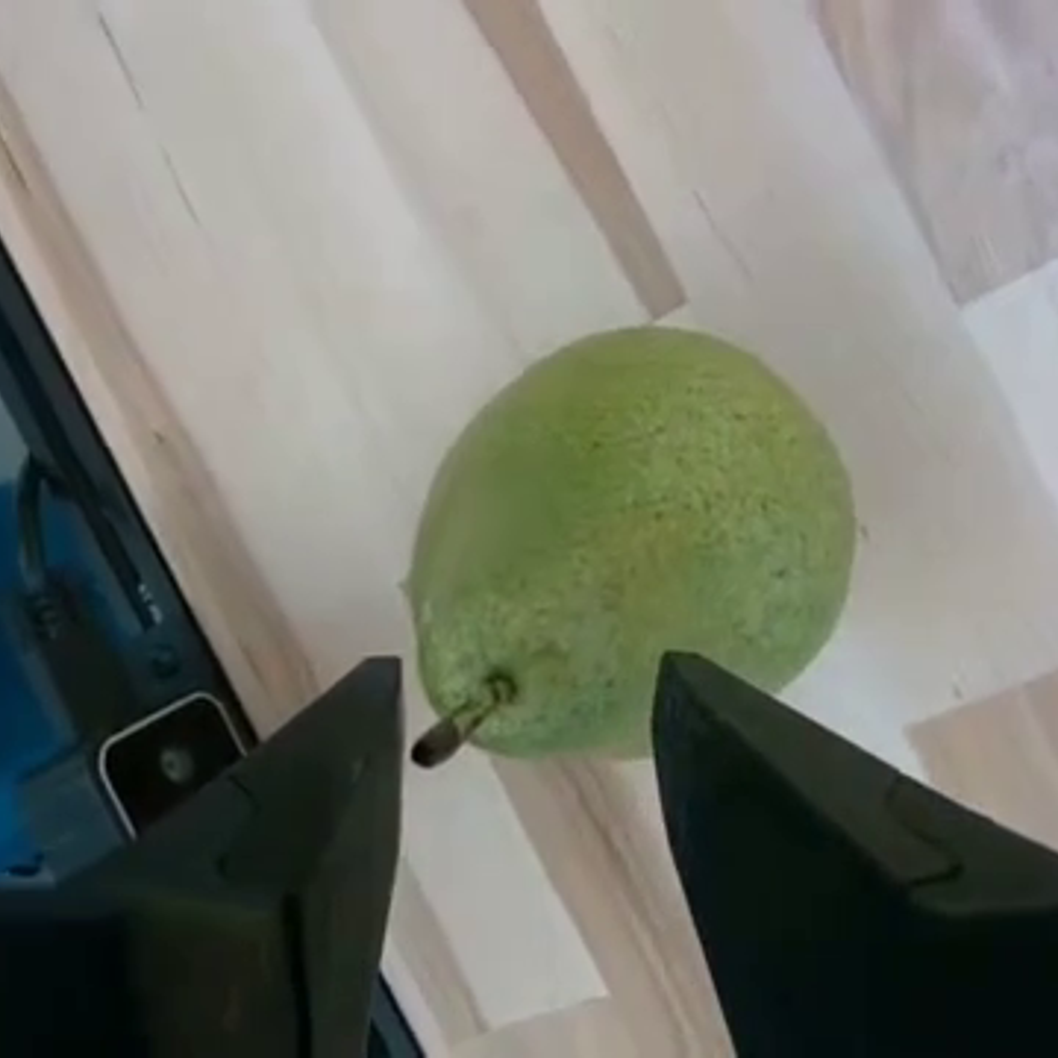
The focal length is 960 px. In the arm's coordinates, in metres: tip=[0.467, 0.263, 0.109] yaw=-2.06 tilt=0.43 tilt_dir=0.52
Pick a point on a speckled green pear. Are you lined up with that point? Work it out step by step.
Speckled green pear: at (636, 533)
Where the gripper would land: (569, 661)
Gap right in the image: about 0.005 m
Gap up in the image: about 0.014 m
Image right, in the arm's axes = (cos(yaw), sin(yaw)) = (cos(-2.06), sin(-2.06)) = (-0.470, -0.883)
Image up, in the arm's axes = (-sin(yaw), cos(yaw)) = (0.883, -0.470)
Move = gap right * image right + gap up * image up = 0.005 * (-0.470, -0.883) + 0.014 * (0.883, -0.470) = (0.010, -0.011) m
New position = tip + move = (0.467, 0.263) + (0.010, -0.011) = (0.477, 0.252) m
Distance to move = sqrt(0.010^2 + (-0.011)^2) = 0.015 m
Lined up (within 0.02 m)? 0.015 < 0.02, so yes
